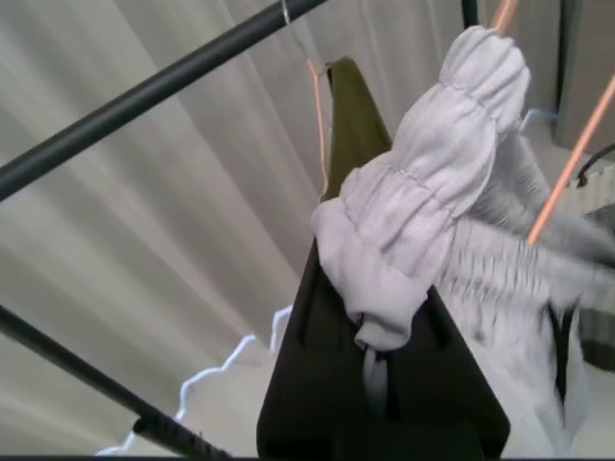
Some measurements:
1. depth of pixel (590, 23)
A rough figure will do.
Somewhere near 54 inches.
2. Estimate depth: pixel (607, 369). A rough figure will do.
Pixel (607, 369) sits about 42 inches away.
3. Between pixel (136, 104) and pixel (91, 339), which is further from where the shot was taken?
Farther: pixel (91, 339)
